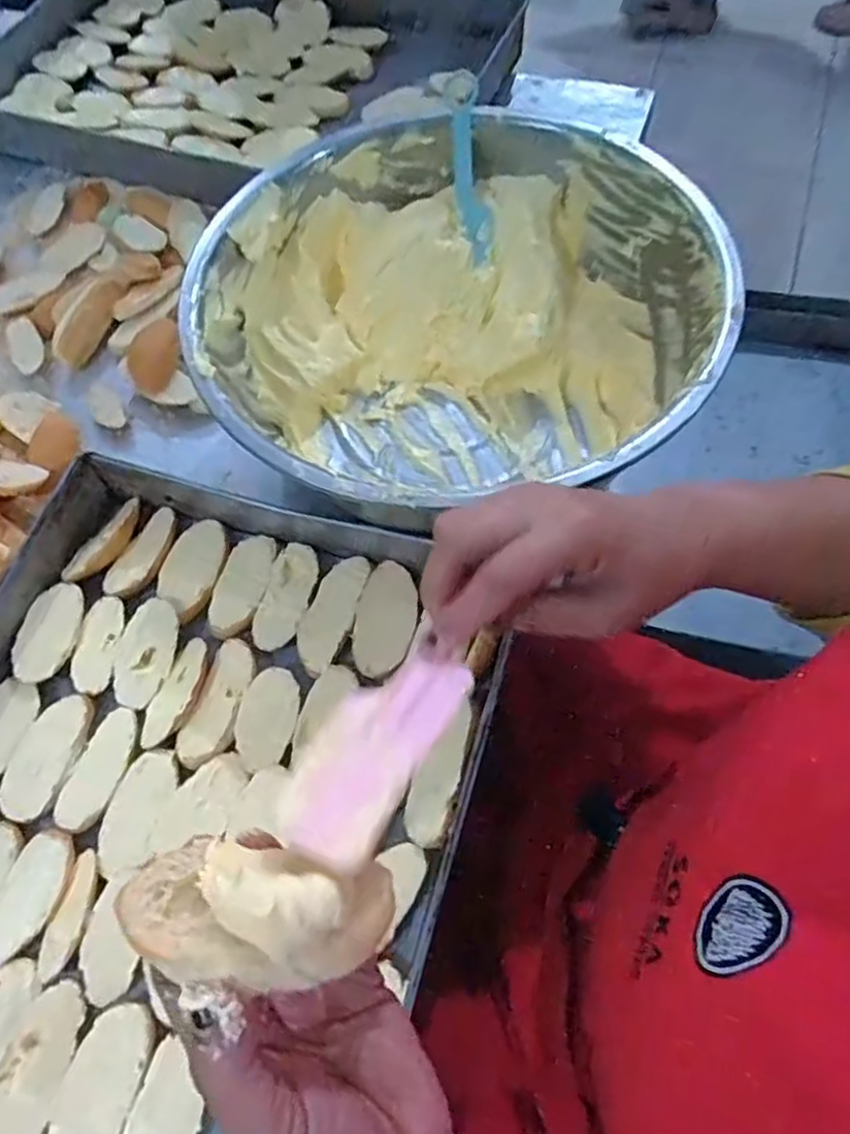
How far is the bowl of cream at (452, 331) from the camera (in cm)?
56.7
